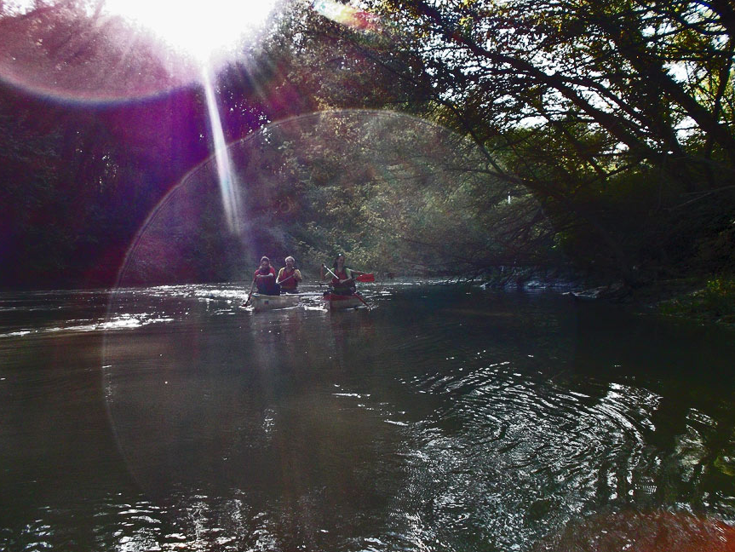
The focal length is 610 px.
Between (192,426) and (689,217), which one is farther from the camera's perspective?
(689,217)

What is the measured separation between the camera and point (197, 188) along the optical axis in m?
37.6

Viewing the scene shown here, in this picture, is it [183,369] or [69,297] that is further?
[69,297]

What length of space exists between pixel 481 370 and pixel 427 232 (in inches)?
508

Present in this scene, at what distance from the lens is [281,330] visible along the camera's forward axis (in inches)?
496

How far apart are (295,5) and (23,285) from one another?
68.5 ft

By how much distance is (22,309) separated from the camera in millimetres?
17342

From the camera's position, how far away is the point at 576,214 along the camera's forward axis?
1522 centimetres

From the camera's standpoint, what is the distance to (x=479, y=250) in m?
17.9

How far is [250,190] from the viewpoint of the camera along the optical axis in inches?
1572

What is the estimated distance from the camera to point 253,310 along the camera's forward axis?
17.2 meters

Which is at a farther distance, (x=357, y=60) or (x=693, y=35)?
(x=357, y=60)

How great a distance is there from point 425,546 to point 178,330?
1007 cm

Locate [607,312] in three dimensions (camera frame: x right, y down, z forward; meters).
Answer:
(5.83, 0.88, 14.87)

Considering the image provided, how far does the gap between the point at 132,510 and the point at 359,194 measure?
16196 mm

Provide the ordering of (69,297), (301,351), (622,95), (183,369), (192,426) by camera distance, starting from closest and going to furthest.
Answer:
(192,426) < (183,369) < (301,351) < (622,95) < (69,297)

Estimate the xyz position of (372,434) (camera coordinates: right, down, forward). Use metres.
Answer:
(0.04, 1.36, 5.28)

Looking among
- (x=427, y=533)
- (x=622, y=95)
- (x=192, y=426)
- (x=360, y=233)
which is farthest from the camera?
(x=360, y=233)

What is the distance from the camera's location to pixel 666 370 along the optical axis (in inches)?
301

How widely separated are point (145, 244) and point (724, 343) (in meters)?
30.5

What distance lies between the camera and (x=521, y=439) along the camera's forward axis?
512 cm

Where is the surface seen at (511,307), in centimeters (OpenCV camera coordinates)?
(402, 87, 1710)

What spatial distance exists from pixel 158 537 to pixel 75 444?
6.64 feet
